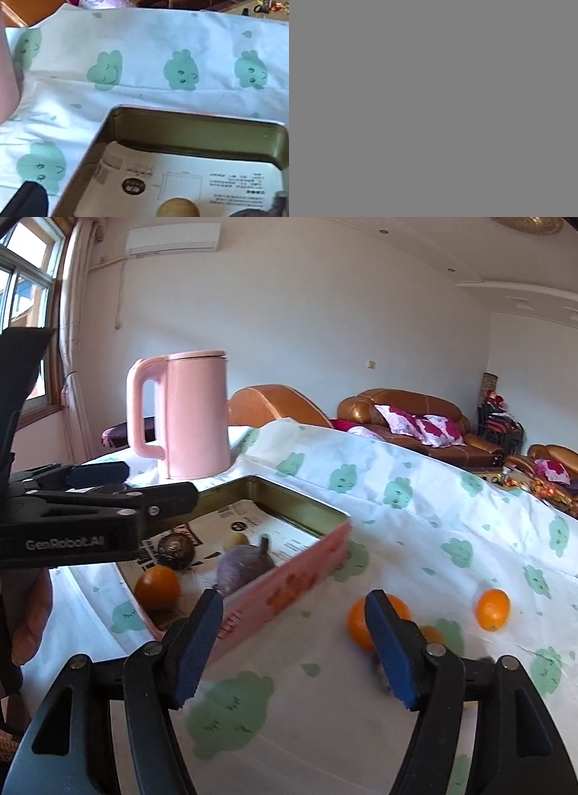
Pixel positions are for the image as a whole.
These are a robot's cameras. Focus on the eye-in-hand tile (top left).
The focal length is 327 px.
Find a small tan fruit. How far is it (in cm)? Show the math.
Location: (177, 215)
Edges: (155, 216), (200, 216)
Size in the image = 200 - 155 = 45 px
Actual size ≈ 2.9 cm
Distance from the camera = focal length * actual size / size in the image = 327 * 2.9 / 45 = 21.1 cm
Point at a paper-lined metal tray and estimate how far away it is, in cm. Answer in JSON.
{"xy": [200, 119], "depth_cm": 26.6}
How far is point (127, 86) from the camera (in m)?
0.392
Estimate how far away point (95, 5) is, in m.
1.374
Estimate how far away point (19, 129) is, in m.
0.299
